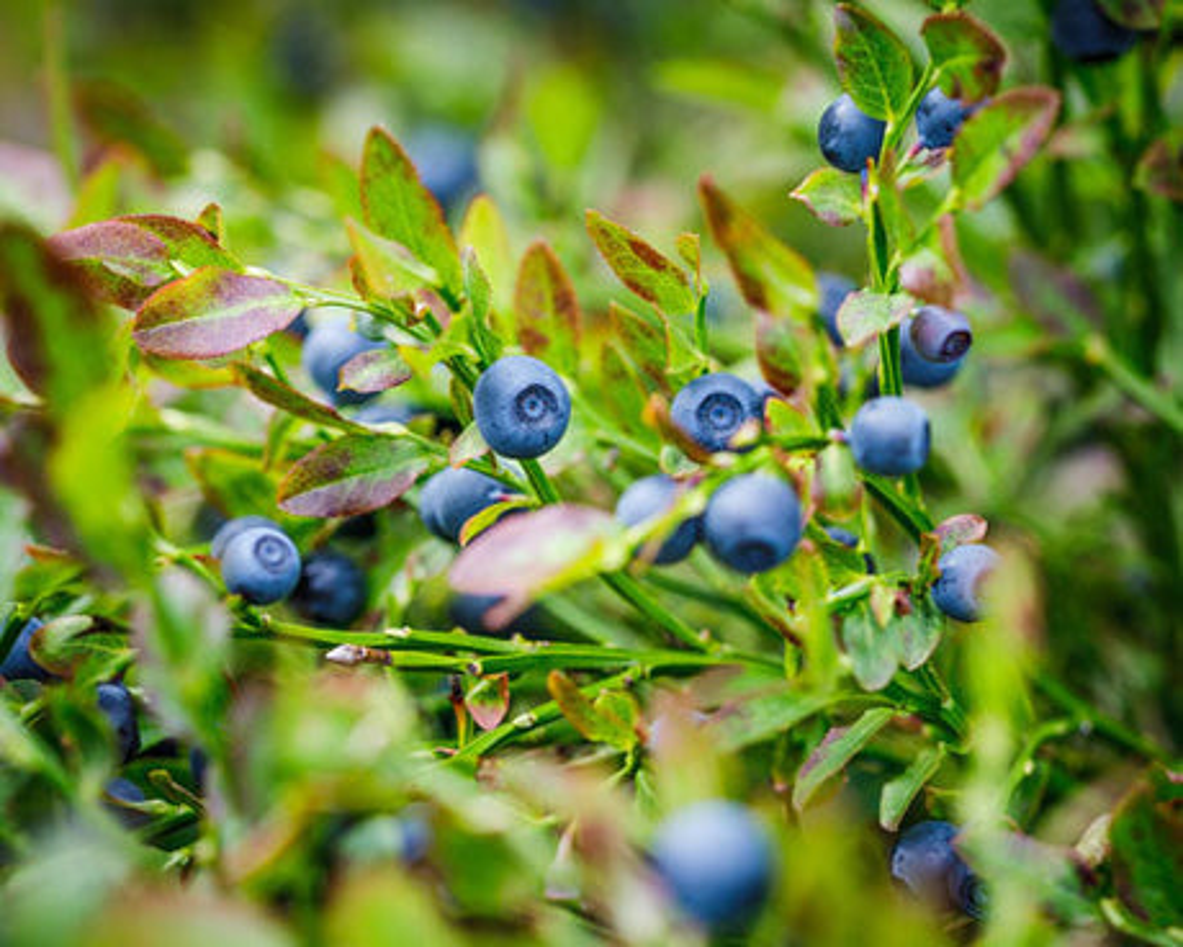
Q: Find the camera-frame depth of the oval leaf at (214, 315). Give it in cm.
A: The oval leaf at (214, 315) sits about 14.2 centimeters away.
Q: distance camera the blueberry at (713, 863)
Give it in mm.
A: That's 111 millimeters.
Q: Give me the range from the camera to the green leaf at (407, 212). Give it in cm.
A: I'd say 14.6 centimeters.
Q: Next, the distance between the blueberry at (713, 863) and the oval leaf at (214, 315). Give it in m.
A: My estimate is 0.061 meters.
